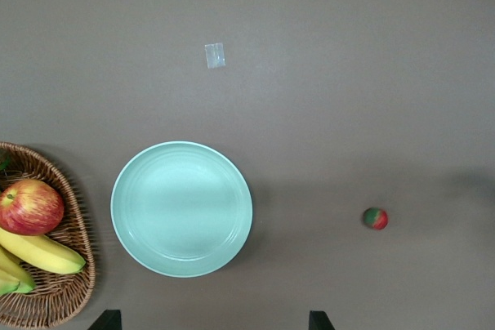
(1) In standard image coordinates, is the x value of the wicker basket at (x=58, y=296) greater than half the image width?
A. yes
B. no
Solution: B. no
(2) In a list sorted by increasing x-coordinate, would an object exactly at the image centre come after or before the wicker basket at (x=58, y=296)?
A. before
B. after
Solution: B. after
